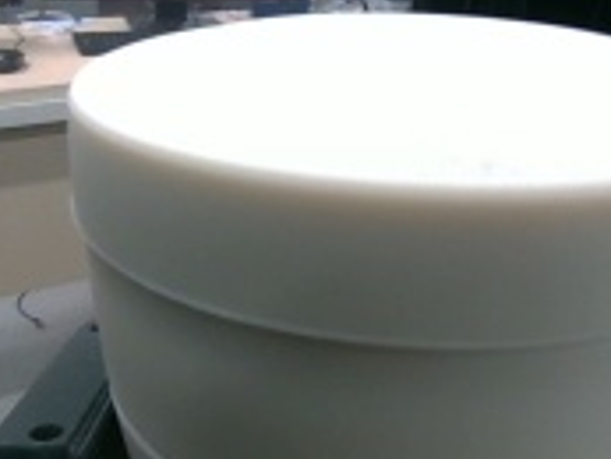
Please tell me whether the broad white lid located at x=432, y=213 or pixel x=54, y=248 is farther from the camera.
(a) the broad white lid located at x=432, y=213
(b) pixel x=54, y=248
(b) pixel x=54, y=248
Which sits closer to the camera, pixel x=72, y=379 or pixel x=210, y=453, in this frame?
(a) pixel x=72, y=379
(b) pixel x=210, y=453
(b) pixel x=210, y=453
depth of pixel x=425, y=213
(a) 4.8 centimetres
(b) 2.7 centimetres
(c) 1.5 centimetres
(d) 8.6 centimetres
(a) 4.8 centimetres
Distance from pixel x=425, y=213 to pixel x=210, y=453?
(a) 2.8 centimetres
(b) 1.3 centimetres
(a) 2.8 centimetres
